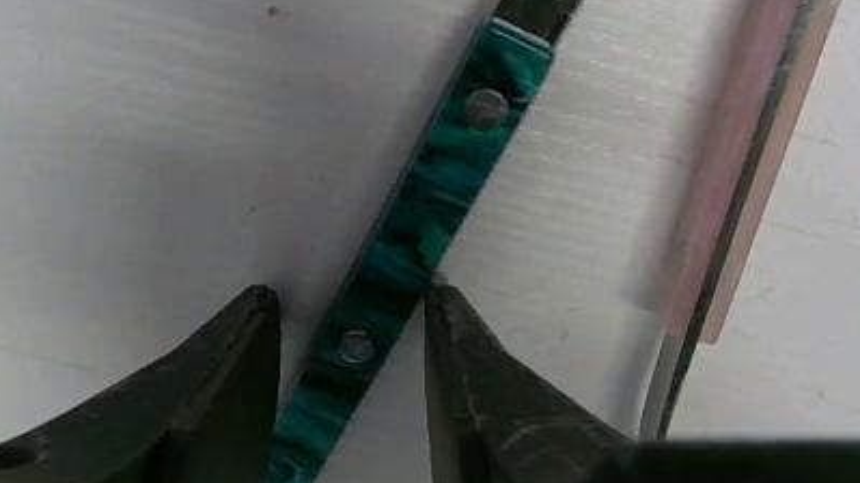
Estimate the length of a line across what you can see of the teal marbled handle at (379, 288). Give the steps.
Physical size: about 1.2 cm
Endpoints: (353, 274), (415, 308)
Apparent size = sqrt((415 - 353)^2 + (308 - 274)^2) = 71 px
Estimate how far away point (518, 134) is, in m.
0.138
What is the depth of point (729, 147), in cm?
13.8
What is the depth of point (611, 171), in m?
0.141
